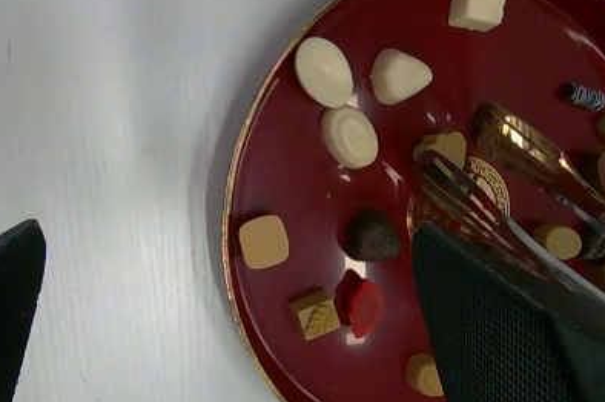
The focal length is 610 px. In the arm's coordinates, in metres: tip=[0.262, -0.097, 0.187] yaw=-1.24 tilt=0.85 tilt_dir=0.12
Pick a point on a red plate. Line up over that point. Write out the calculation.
Red plate: pixel (565, 31)
Going straight down, the gripper lands at: (153, 181)
Offset right in the picture ~ 0.251 m
Offset up in the picture ~ 0.086 m
Picture right, in the arm's axes = (cos(yaw), sin(yaw)) = (cos(-1.24), sin(-1.24)) = (0.325, -0.946)
Picture up, in the arm's axes = (-sin(yaw), cos(yaw)) = (0.946, 0.325)
Move = offset right * picture right + offset up * picture up = 0.251 * (0.325, -0.946) + 0.086 * (0.946, 0.325) = (0.163, -0.209) m
New position = tip + move = (0.262, -0.097) + (0.163, -0.209) = (0.425, -0.306) m
Length of the move = sqrt(0.163**2 + (-0.209)**2) = 0.265 m
Lined up already (within 0.02 m)? 0.265 >= 0.02, so no
